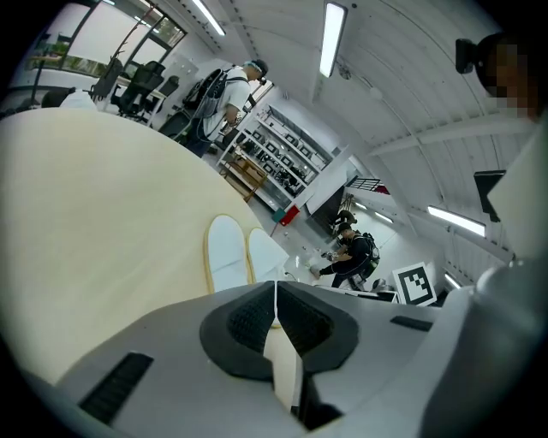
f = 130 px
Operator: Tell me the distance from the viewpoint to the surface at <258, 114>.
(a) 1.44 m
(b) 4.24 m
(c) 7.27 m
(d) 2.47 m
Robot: d
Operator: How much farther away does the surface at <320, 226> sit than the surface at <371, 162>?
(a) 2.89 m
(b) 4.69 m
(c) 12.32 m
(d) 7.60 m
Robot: a
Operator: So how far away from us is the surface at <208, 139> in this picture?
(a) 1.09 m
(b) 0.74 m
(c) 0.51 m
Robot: a
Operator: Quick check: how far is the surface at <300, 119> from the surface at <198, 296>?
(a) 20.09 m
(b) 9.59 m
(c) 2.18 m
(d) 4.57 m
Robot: b
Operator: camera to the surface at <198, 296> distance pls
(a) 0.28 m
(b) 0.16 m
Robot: b
